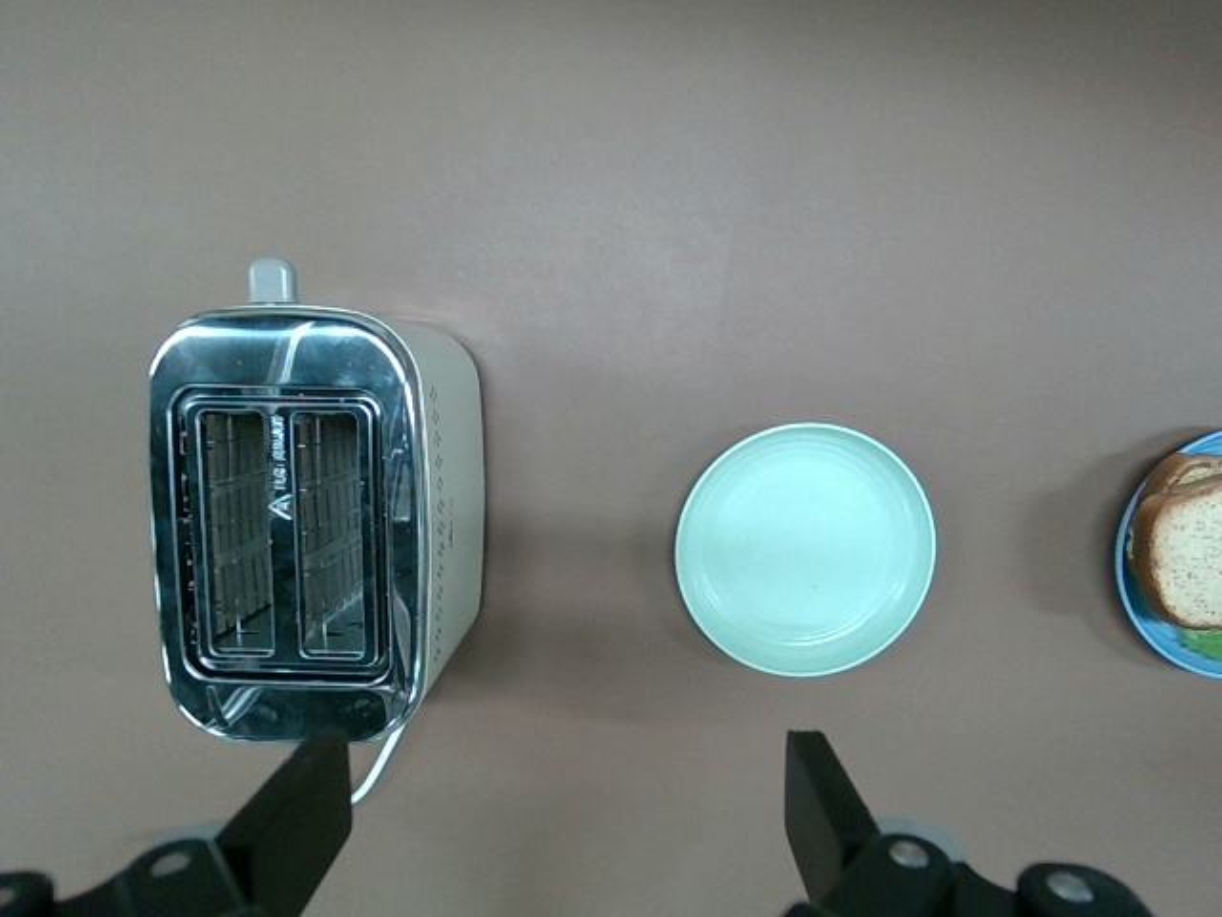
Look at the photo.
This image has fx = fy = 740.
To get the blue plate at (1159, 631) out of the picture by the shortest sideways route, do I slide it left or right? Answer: Right
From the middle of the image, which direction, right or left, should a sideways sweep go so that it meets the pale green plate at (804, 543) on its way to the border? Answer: Right
